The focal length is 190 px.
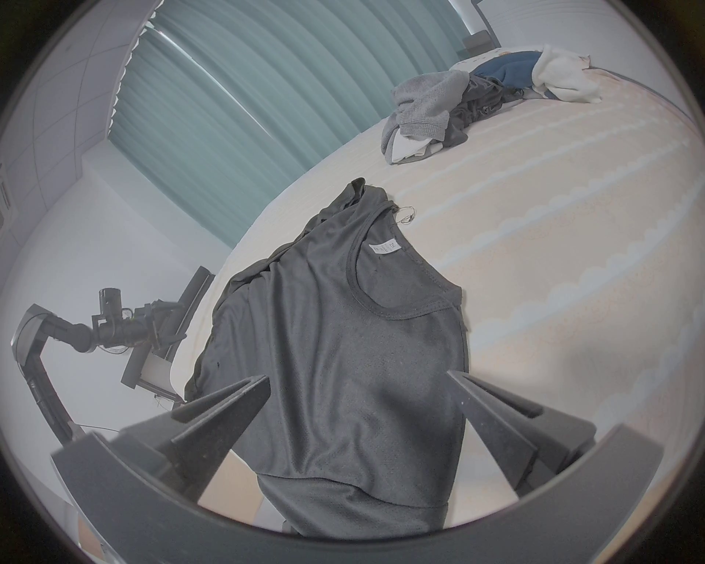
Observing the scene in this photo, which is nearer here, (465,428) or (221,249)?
(465,428)

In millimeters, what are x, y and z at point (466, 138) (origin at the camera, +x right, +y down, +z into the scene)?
(196, -246, 247)

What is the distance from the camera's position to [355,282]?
0.680 ft

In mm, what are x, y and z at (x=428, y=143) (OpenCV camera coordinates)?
(128, -232, 262)

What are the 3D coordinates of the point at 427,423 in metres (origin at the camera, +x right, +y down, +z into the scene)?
(0.046, 0.086, 0.095)

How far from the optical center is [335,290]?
0.215 meters

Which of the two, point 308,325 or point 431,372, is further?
point 308,325

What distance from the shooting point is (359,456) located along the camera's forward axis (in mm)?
100

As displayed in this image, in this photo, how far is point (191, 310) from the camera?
1.809 metres

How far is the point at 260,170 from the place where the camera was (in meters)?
1.504

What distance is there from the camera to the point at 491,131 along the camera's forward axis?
22.1 centimetres

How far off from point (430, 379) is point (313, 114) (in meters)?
1.704

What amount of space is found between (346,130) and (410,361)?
163.7 cm

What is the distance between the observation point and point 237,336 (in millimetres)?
317

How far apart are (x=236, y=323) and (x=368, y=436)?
35.5cm

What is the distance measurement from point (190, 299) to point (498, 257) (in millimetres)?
2662

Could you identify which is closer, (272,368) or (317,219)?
(272,368)

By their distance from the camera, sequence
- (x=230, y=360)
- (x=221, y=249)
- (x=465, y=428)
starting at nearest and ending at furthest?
(x=465, y=428)
(x=230, y=360)
(x=221, y=249)

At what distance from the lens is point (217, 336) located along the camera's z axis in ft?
1.250

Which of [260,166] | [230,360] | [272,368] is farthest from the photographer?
[260,166]

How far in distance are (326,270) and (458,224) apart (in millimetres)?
164

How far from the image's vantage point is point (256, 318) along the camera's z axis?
30.4 cm

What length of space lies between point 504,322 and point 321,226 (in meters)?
0.275
